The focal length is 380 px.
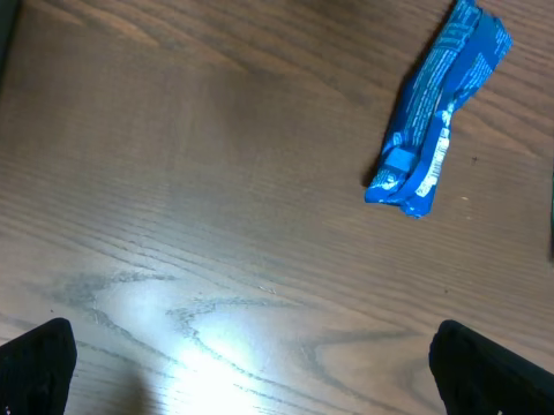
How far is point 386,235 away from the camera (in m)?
0.341

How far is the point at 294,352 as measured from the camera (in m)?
0.337

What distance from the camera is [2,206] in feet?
0.951

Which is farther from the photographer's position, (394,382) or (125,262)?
(394,382)

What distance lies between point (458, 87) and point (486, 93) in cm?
5.9

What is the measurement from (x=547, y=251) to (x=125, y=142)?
0.394 m

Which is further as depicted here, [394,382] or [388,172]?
[394,382]

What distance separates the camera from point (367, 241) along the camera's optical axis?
338 mm

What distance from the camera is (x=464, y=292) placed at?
1.168 feet

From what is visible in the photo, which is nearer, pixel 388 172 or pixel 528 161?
pixel 388 172

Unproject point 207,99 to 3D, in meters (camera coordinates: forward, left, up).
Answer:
(0.308, 0.058, 0.090)

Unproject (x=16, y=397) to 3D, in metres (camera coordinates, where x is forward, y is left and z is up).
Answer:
(0.074, 0.054, -0.040)

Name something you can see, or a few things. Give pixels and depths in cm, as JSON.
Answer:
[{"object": "blue packet", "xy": [436, 110], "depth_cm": 30.6}]

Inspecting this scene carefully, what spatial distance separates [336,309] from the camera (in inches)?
13.35

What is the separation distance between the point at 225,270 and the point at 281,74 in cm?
17.3

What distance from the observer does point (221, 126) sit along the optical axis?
31.1 centimetres

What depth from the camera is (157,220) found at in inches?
12.19

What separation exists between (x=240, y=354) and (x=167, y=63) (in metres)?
0.256
